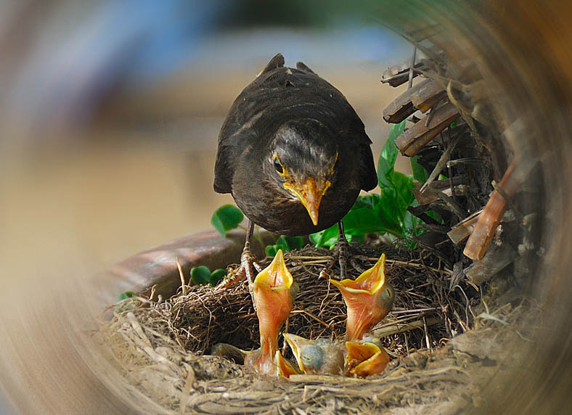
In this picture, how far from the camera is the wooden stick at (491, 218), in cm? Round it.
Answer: Depth: 41 cm.
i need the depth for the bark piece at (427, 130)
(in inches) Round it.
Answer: The camera is 19 in from the bark piece at (427, 130).
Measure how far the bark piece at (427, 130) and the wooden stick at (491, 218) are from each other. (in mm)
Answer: approx 84 mm
